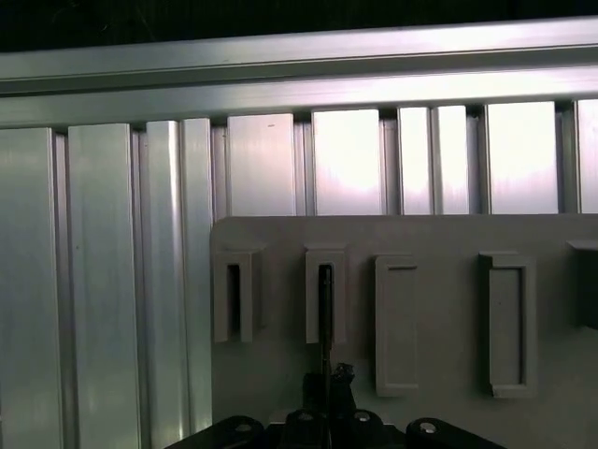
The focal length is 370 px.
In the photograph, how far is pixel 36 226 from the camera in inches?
7.05

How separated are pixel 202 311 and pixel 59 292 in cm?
7.2

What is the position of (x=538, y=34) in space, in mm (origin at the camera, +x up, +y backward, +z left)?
(89, -166, -109)

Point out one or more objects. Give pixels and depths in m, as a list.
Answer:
- stick (324, 310): 0.146 m
- holder (438, 243): 0.163 m

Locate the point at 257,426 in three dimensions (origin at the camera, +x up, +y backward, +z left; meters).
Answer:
(-0.055, -0.103, 0.011)

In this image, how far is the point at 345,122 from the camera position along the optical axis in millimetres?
172

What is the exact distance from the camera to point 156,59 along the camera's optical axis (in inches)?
6.87

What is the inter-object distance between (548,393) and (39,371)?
0.782 feet

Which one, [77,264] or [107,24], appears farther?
[107,24]

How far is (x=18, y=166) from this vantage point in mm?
179

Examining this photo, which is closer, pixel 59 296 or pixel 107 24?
pixel 59 296

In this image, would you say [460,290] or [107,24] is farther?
[107,24]

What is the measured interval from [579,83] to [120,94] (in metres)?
0.214

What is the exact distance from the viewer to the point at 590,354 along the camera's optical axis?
16.2 centimetres

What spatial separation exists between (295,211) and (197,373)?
0.089 m

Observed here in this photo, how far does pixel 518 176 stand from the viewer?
168 millimetres

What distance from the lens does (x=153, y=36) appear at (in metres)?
1.002

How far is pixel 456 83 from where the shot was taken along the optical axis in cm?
17.0
